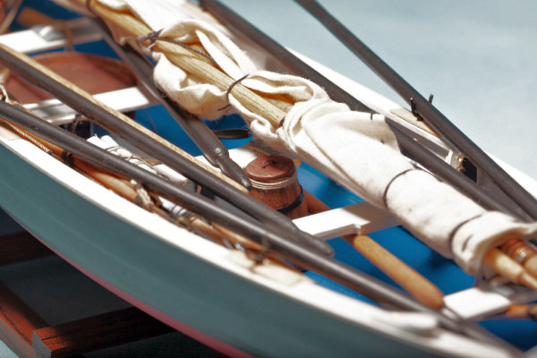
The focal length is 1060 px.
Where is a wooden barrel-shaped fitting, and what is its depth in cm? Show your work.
Position in the image: (277, 185)
Edge pixels: (256, 158), (302, 216)
Apparent span = √((302 - 256)² + (216 - 158)²) = 74 px
True span ≈ 2.4 cm
Distance = focal length × true span / apparent span = 1060 × 2.4 / 74 = 34.4 cm
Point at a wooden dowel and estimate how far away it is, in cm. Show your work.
Position in the image: (387, 262)
Edge pixels: (304, 196), (440, 305)
Apparent span = √((440 - 304)² + (305 - 196)²) = 174 px
True span ≈ 5.0 cm
Distance = focal length × true span / apparent span = 1060 × 5.0 / 174 = 30.5 cm
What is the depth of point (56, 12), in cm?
48.3
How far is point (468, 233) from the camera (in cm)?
29.2
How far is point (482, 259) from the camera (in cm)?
29.2
